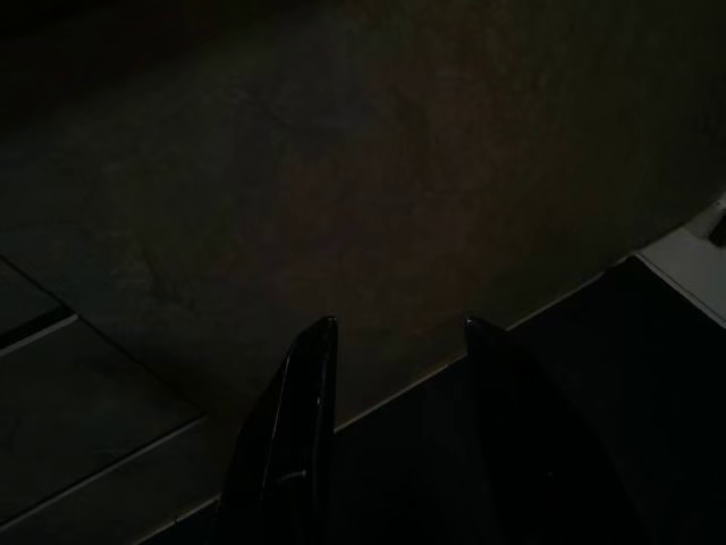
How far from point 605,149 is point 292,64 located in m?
0.420

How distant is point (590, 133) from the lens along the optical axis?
1.688ft

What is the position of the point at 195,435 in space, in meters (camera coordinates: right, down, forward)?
(-0.206, 0.215, 0.560)

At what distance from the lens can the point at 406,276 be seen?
1.757 ft

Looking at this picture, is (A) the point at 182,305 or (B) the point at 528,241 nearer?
(A) the point at 182,305

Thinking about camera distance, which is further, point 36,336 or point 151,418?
point 151,418

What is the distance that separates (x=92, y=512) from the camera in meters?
0.578

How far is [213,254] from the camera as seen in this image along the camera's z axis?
1.241 feet

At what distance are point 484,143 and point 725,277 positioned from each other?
72.2 centimetres

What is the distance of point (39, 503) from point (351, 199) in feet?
1.629

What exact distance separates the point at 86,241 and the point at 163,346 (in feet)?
0.467

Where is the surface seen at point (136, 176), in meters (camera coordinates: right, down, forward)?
(-0.150, -0.055, 0.303)

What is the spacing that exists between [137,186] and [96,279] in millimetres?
88

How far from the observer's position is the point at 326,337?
0.100 metres

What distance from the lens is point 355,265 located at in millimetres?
477

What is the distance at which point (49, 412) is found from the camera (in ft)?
1.373

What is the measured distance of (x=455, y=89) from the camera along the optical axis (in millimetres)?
381

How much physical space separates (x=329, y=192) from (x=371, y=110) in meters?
0.077

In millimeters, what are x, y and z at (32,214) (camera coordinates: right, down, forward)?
(-208, -29, 288)

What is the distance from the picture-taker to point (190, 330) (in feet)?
1.402
